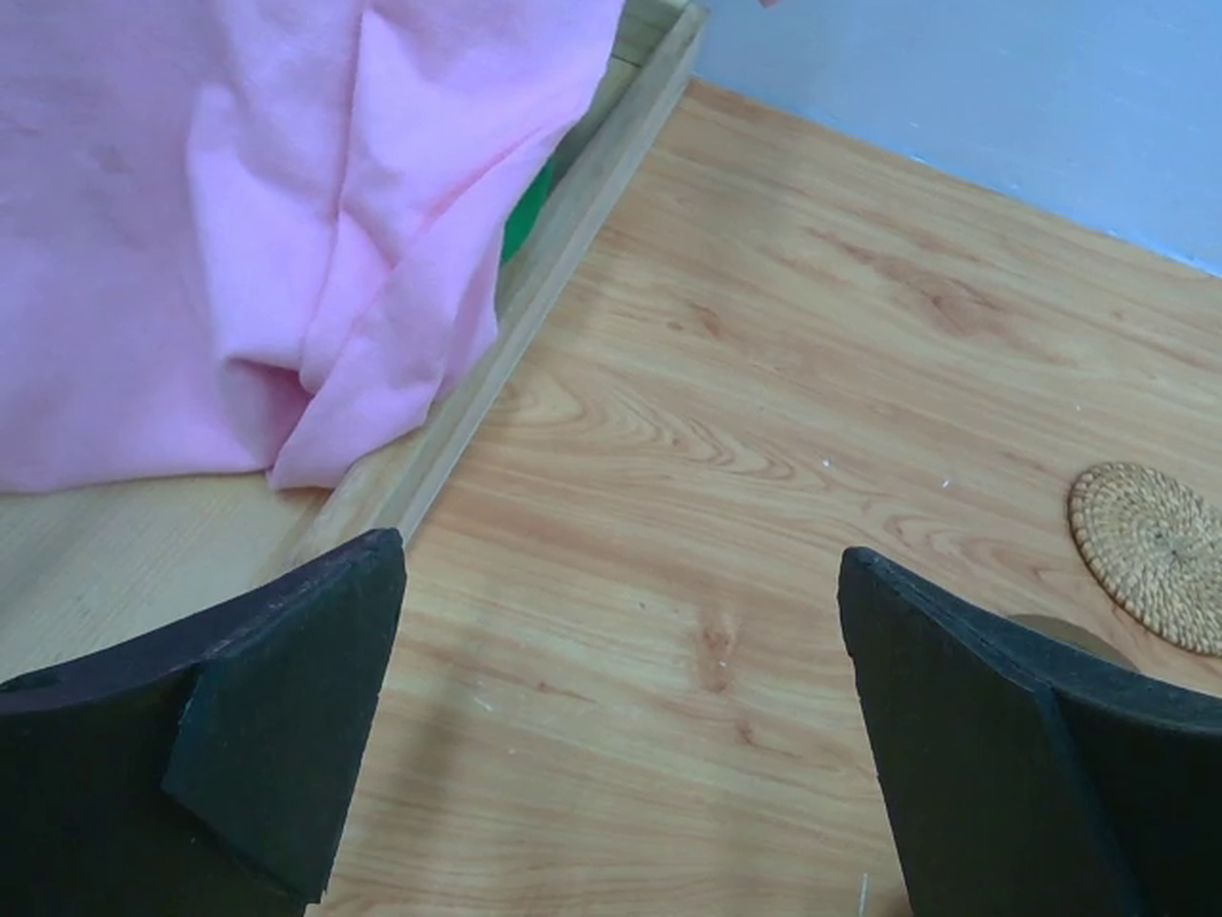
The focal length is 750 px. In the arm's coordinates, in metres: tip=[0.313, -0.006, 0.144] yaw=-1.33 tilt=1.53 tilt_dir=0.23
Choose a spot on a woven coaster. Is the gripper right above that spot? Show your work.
Woven coaster: at (1150, 556)
Going straight down, the gripper lands at: (528, 751)
Offset right in the picture ≈ 0.295 m
Offset up in the picture ≈ 0.117 m
Picture right, in the arm's axes = (cos(yaw), sin(yaw)) = (cos(-1.33), sin(-1.33)) = (0.238, -0.971)
Picture up, in the arm's axes = (-sin(yaw), cos(yaw)) = (0.971, 0.238)
Move = offset right * picture right + offset up * picture up = 0.295 * (0.238, -0.971) + 0.117 * (0.971, 0.238) = (0.184, -0.259) m
New position = tip + move = (0.313, -0.006) + (0.184, -0.259) = (0.497, -0.265) m
Distance to move = sqrt(0.184^2 + (-0.259)^2) = 0.318 m
Lined up (within 0.02 m)? 0.318 >= 0.02, so no
